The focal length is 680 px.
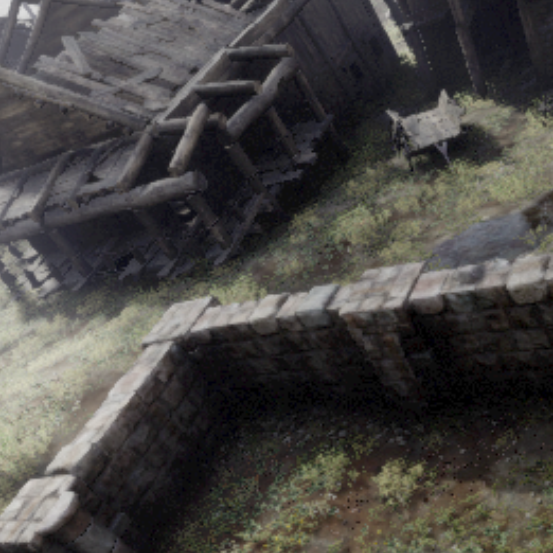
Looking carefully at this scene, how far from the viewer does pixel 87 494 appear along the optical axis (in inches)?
471

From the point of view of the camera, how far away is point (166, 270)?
23.0 m

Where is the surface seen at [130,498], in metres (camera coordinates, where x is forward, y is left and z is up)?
(12.81, 2.57, -4.12)

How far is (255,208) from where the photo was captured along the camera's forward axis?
2249 centimetres

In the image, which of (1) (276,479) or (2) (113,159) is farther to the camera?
(2) (113,159)

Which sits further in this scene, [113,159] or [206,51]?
[206,51]

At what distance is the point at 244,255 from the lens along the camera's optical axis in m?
21.5

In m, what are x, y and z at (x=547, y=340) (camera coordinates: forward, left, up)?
(10.40, -4.41, -1.01)

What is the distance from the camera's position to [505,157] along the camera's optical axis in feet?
66.3

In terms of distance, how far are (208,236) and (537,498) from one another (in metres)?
16.0

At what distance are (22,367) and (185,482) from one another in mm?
8859

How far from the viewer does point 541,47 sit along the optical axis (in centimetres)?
2282

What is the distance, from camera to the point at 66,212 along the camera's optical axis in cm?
2461

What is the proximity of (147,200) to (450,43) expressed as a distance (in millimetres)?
14842

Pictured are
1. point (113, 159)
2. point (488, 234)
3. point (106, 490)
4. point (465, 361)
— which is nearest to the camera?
point (465, 361)

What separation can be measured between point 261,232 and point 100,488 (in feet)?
36.8

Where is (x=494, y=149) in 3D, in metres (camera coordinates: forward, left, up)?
(21.40, -6.97, 4.00)

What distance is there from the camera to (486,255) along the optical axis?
638 inches

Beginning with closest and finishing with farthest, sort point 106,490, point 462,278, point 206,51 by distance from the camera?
1. point 462,278
2. point 106,490
3. point 206,51

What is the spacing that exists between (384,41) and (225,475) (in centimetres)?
2580

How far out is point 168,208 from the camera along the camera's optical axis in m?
25.7

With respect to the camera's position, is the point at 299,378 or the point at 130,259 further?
the point at 130,259

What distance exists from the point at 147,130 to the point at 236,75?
432 cm
